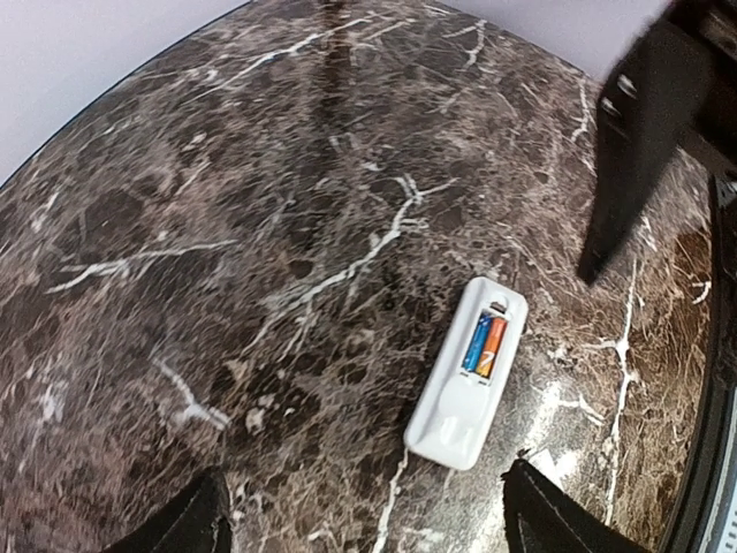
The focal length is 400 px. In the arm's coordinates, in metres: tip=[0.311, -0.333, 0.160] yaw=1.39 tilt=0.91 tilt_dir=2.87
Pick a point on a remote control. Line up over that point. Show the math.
Remote control: pixel (461, 403)
Where the gripper would land: (340, 477)
Offset right in the image: about 0.073 m
Offset up in the image: about 0.043 m
Image right, in the arm's axes = (cos(yaw), sin(yaw)) = (cos(1.39), sin(1.39)) = (0.180, 0.984)
Image up, in the arm's axes = (-sin(yaw), cos(yaw)) = (-0.984, 0.180)
Move = offset right * image right + offset up * image up = 0.073 * (0.180, 0.984) + 0.043 * (-0.984, 0.180) = (-0.029, 0.080) m
New position = tip + move = (0.311, -0.333) + (-0.029, 0.080) = (0.282, -0.253) m
Length of the move = sqrt((-0.029)^2 + 0.080^2) = 0.085 m
Lined up before the move (within 0.02 m)? 0.085 >= 0.02, so no
